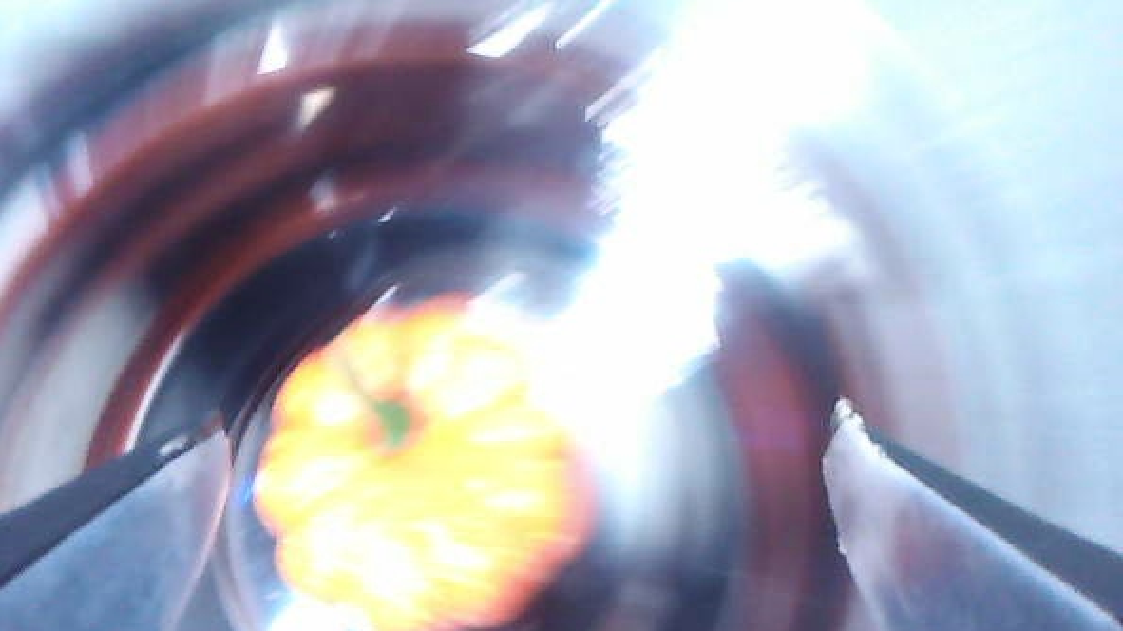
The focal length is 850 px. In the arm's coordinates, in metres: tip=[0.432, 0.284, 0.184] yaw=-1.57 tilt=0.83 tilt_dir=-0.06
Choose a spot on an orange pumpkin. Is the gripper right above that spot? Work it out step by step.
Orange pumpkin: pixel (417, 476)
Where the gripper would land: (507, 511)
Gap right in the image ≈ -0.020 m
Gap up in the image ≈ 0.007 m
Image right, in the arm's axes = (cos(yaw), sin(yaw)) = (cos(-1.57), sin(-1.57)) = (0.001, -1.000)
Image up, in the arm's axes = (-sin(yaw), cos(yaw)) = (1.000, 0.001)
Move = gap right × image right + gap up × image up = -0.020 × (0.001, -1.000) + 0.007 × (1.000, 0.001) = (0.007, 0.020) m
New position = tip + move = (0.432, 0.284) + (0.007, 0.020) = (0.439, 0.304) m
Distance to move = √(0.007² + 0.020²) = 0.021 m
Lined up (within 0.02 m)? 0.021 ≥ 0.02, so no
